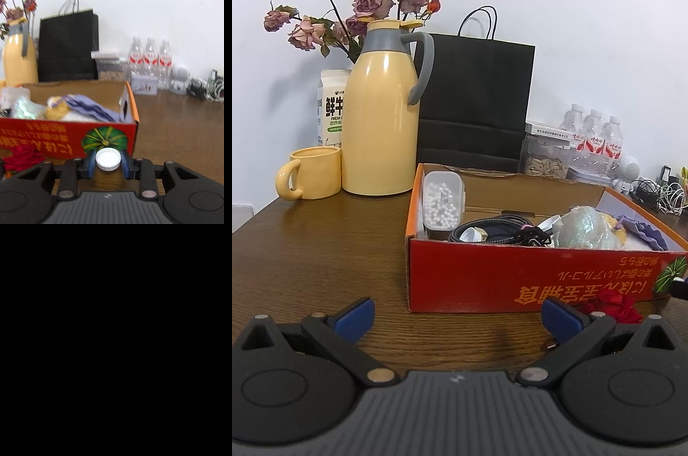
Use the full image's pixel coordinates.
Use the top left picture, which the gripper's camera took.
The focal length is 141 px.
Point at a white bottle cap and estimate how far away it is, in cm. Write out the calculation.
Pixel: (108, 160)
Edges: (108, 147), (108, 171)
Span in the image = 171 - 147 = 24 px
Real span: about 2.3 cm
Depth = focal length * real span / span in the image = 141 * 2.3 / 24 = 13.5 cm
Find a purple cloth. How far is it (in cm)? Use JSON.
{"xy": [89, 108], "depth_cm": 20.1}
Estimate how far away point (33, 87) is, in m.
0.381
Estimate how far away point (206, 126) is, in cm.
29.8
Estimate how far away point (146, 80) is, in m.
0.493
